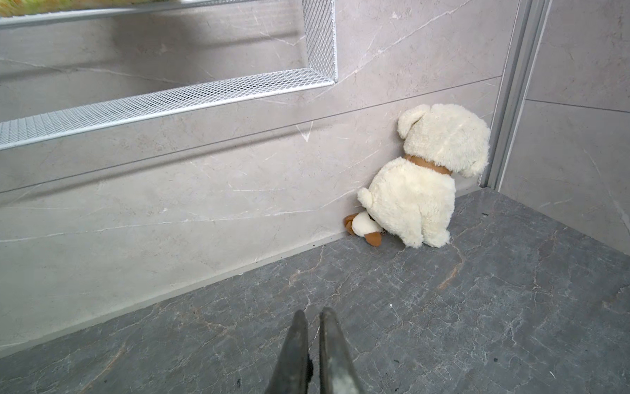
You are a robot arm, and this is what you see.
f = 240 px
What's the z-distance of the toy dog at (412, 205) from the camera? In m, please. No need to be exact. 0.40
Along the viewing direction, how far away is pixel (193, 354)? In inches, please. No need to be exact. 13
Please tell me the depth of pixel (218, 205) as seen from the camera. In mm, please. 414
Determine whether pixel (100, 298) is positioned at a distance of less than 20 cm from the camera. Nope.
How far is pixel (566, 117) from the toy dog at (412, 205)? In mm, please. 343
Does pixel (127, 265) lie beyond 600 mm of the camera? Nope.
